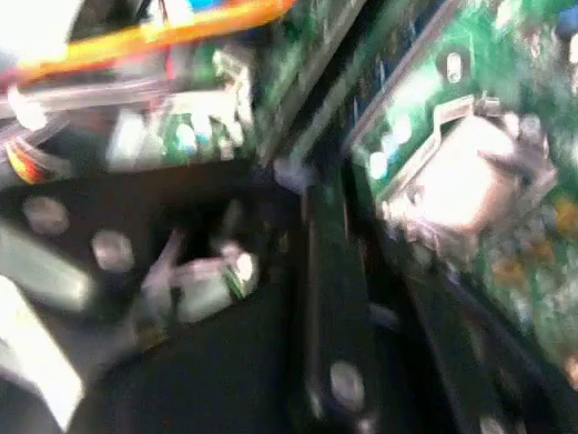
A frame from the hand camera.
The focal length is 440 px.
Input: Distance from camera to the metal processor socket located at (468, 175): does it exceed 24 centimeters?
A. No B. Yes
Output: A.
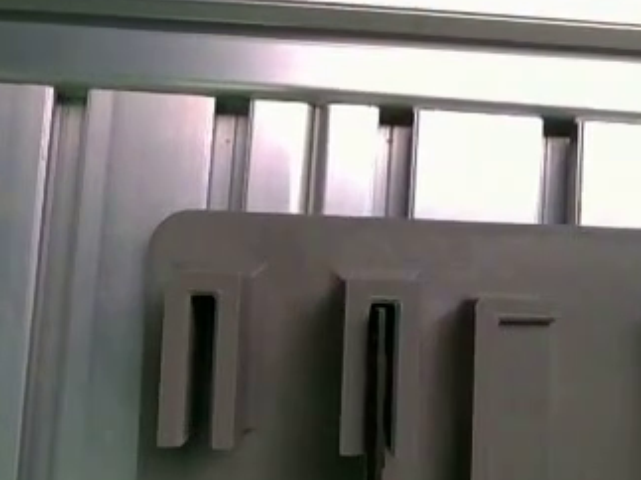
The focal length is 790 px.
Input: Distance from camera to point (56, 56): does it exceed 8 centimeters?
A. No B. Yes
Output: B.
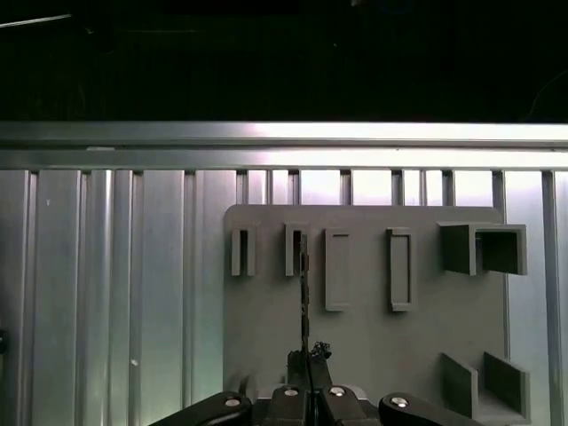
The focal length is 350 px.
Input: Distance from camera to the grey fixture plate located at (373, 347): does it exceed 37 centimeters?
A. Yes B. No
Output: B.
